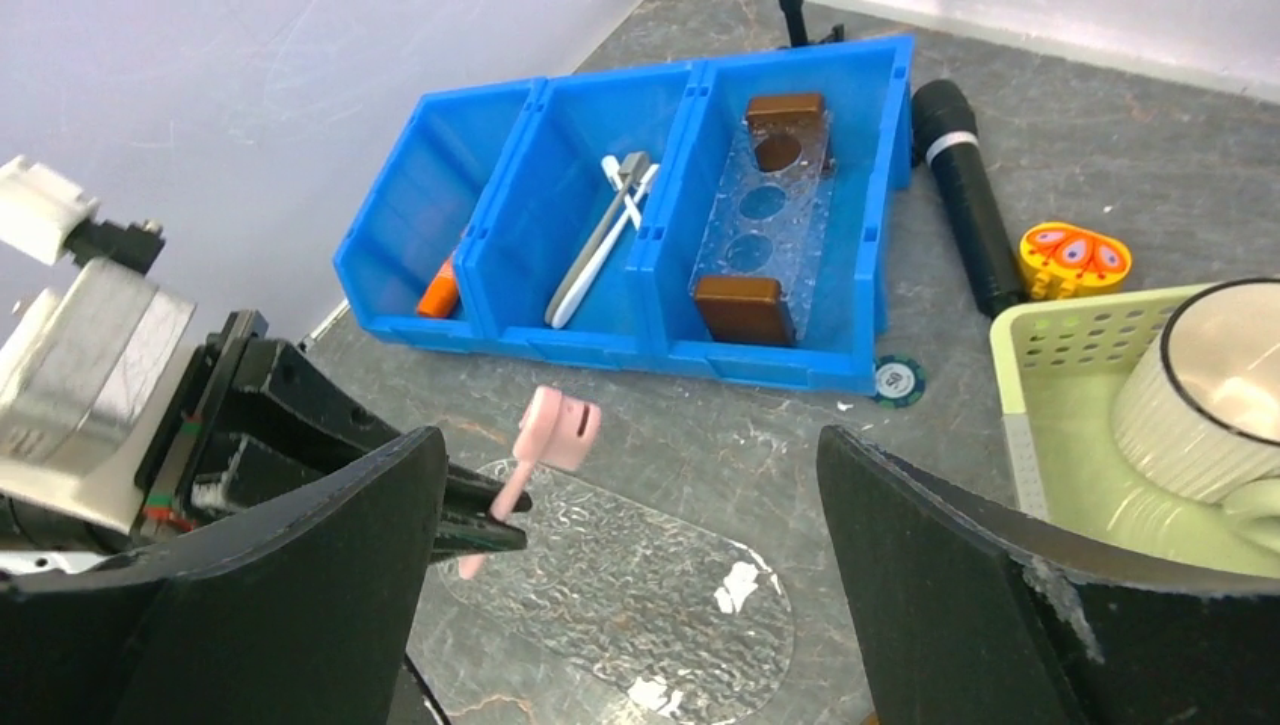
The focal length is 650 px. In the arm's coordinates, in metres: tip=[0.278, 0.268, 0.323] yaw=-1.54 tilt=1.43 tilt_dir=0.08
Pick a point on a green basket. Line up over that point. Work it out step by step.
Green basket: at (1069, 346)
Where the gripper would land: (816, 634)
Error right in the picture ≈ 0.173 m
Error up in the picture ≈ 0.143 m
Picture right, in the arm's axes = (cos(yaw), sin(yaw)) = (cos(-1.54), sin(-1.54)) = (0.031, -1.000)
Picture up, in the arm's axes = (-sin(yaw), cos(yaw)) = (1.000, 0.031)
Move = error right × picture right + error up × picture up = 0.173 × (0.031, -1.000) + 0.143 × (1.000, 0.031) = (0.148, -0.169) m
Goal = tip + move = (0.278, 0.268) + (0.148, -0.169) = (0.426, 0.099) m
Length of the move = √(0.148² + (-0.169)²) = 0.225 m
Lined up already (within 0.02 m)? 0.225 ≥ 0.02, so no
